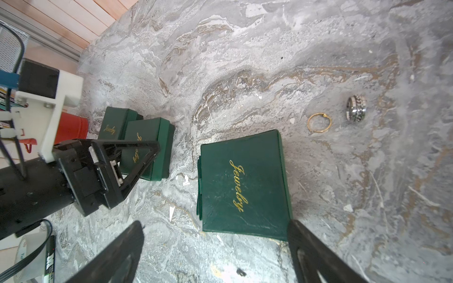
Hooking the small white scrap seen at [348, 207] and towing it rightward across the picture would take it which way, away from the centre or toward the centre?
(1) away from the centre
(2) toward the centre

(1)

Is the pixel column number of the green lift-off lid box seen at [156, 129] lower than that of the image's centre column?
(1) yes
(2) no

(1)

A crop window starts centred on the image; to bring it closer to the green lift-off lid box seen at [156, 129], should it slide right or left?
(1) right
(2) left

(2)

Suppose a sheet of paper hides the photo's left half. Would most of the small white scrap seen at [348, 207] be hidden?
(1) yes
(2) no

(2)

